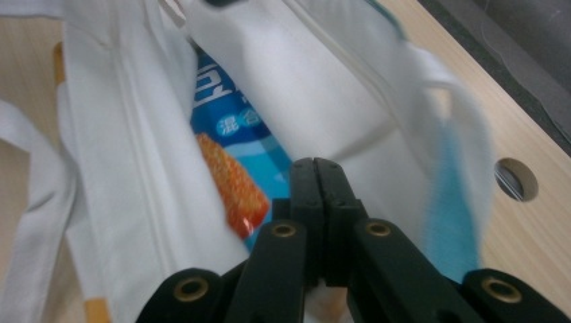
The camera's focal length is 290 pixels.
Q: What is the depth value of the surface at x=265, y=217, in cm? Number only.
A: 15.3
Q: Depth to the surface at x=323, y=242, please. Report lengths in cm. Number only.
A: 7.8
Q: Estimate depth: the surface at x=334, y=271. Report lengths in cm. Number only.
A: 7.6
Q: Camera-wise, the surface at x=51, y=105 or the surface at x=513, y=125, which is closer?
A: surface at x=51, y=105
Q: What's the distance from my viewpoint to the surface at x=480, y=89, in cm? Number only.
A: 34.1
